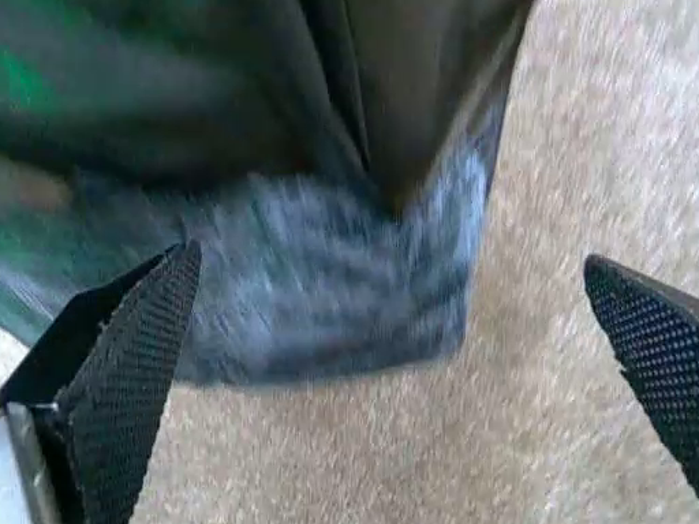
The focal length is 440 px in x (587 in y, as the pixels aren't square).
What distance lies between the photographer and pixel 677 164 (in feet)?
0.89

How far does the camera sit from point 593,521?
202 mm

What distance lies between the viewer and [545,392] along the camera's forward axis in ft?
0.76

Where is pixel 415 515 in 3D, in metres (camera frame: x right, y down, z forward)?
(0.032, 0.093, 0.219)

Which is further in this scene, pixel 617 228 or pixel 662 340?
pixel 617 228

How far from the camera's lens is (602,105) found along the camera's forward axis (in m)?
0.30

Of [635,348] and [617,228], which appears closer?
[635,348]

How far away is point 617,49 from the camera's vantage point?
32.2 cm

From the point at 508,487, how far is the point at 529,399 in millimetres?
37

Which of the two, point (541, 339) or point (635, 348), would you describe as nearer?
point (635, 348)

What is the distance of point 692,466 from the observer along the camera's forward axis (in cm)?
9.0

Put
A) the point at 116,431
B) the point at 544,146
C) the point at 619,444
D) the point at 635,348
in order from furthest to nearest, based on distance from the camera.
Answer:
the point at 544,146 > the point at 619,444 > the point at 635,348 > the point at 116,431

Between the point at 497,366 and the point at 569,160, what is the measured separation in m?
0.12

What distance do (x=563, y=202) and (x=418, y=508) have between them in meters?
0.17

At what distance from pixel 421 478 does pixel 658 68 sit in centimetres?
26.6

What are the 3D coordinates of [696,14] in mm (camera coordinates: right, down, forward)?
(249, -133, 318)

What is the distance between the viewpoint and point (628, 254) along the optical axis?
254 mm

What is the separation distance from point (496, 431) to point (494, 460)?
11 millimetres

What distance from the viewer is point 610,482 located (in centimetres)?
20.8

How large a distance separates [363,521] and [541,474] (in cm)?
8.8

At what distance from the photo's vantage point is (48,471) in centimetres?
6.6

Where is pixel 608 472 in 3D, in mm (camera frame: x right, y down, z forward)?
(121, 74, 210)

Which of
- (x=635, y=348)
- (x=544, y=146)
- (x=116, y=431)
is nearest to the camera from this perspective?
(x=116, y=431)
